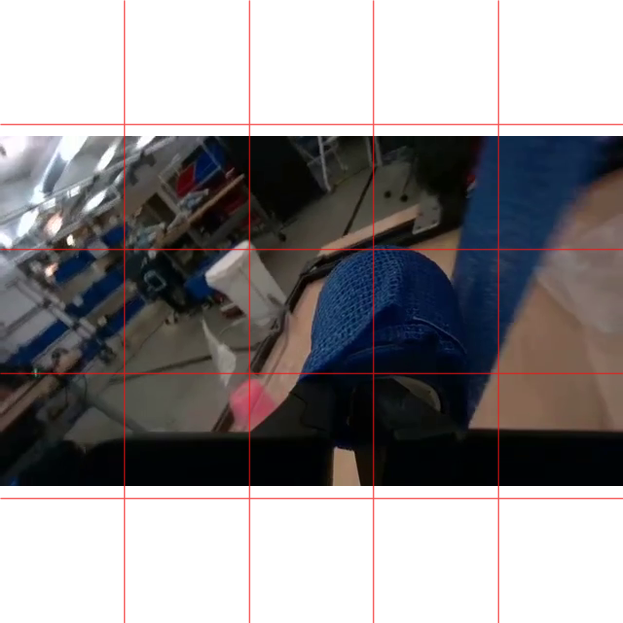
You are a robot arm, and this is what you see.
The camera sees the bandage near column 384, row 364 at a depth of eight centimetres.
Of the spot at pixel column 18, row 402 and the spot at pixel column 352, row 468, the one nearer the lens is the spot at pixel column 352, row 468.
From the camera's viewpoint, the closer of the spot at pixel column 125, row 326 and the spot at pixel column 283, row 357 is the spot at pixel column 283, row 357.
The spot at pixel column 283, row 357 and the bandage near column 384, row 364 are fifty-one centimetres apart.
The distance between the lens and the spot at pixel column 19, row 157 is four hundred forty-one centimetres.
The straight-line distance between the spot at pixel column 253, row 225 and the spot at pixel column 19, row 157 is three hundred forty-three centimetres.
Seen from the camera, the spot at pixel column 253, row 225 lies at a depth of four hundred forty centimetres.
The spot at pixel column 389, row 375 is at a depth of eight centimetres.
